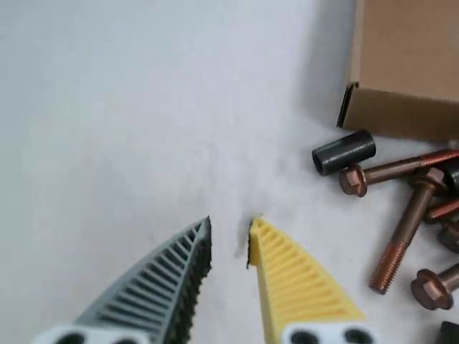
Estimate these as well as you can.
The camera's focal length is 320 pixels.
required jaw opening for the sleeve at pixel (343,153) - 1.8 cm
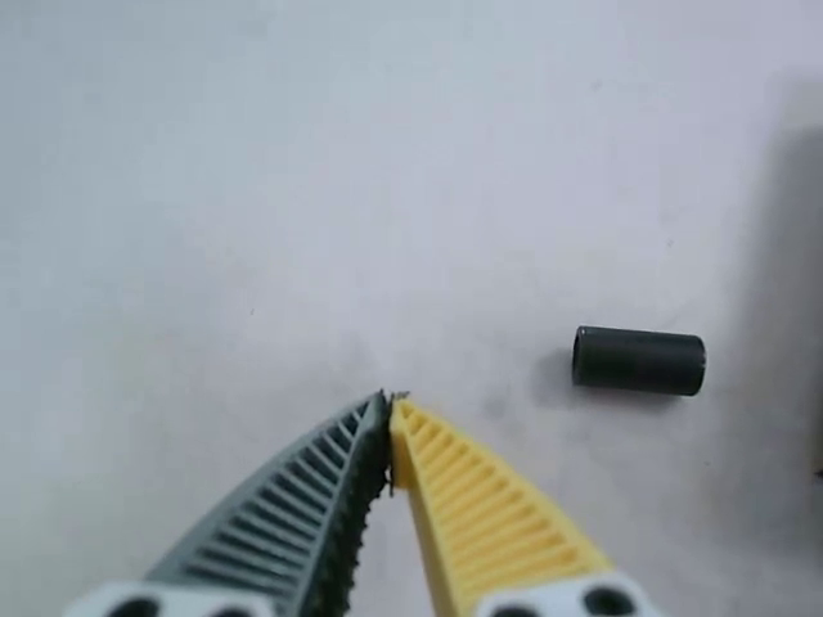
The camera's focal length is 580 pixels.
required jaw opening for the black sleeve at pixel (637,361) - 1.7 cm
